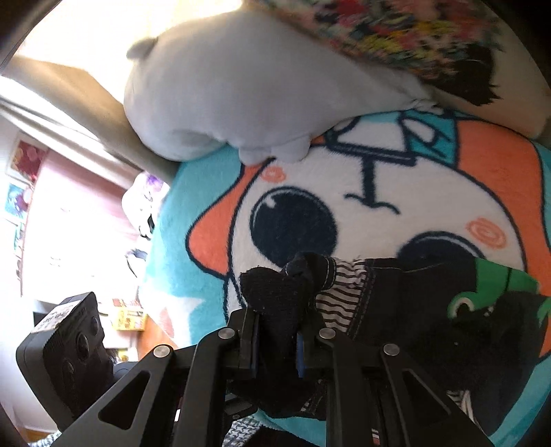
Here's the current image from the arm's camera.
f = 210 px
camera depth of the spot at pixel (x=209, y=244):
10.6 in
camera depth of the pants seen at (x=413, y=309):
4.9 in
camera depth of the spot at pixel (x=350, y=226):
7.4 in
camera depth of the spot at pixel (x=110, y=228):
47.2 in
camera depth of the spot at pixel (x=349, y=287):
5.5 in
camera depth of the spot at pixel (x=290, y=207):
8.9 in
